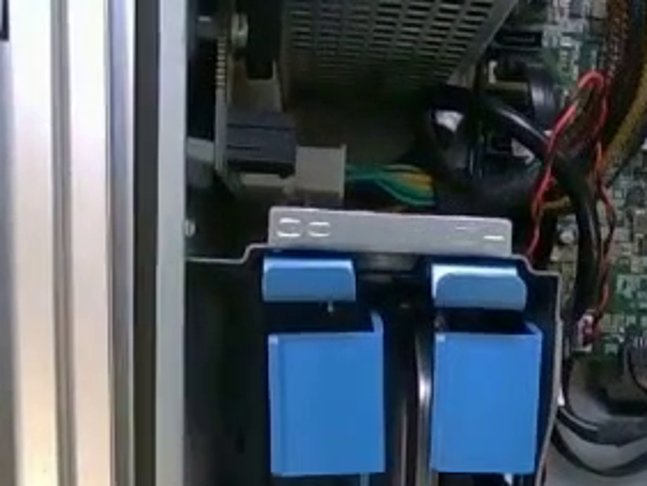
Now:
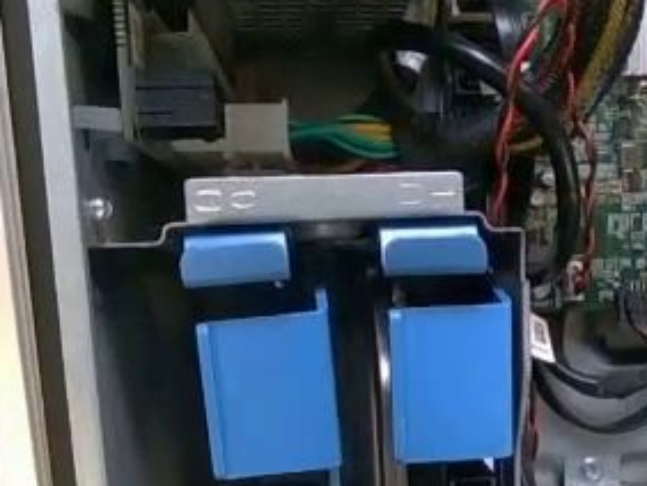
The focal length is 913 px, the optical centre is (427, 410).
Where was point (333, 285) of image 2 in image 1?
[384, 311]
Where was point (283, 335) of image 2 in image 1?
[343, 351]
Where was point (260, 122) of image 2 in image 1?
[322, 164]
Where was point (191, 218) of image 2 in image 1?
[272, 242]
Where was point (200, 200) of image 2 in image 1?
[282, 227]
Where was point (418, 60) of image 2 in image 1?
[455, 120]
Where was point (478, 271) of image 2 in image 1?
[517, 307]
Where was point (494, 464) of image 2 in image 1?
[513, 480]
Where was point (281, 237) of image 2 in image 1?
[349, 264]
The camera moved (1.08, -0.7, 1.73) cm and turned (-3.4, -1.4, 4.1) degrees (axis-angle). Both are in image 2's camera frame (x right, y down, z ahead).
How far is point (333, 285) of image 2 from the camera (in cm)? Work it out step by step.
Match in image 1: (384, 311)
Lens distortion: small
Without the rotation = (384, 311) rotated by (3.4, 1.4, -4.1) degrees = (397, 258)
Shift in x = 397 - 333 = 64 px
Pixels from centre = 397 - 427 = -30 px
Depth = (focal length × move right - pixels from centre × move ahead) / shift = (913 × 1.08 - (-30) × 1.73) / 64 = (986.04 - (-51.9)) / 64 = 1037.94 / 64 = 16.2 cm
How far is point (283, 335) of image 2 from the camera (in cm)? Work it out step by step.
Match in image 1: (343, 351)
Lens distortion: small
Without the rotation = (343, 351) rotated by (3.4, 1.4, -4.1) degrees = (359, 302)
Shift in x = 359 - 283 = 76 px
Pixels from centre = 359 - 427 = -68 px
Depth = (focal length × move right - pixels from centre × move ahead) / shift = (913 × 1.08 - (-68) × 1.73) / 76 = (986.04 - (-117.64)) / 76 = 1103.68 / 76 = 14.5 cm
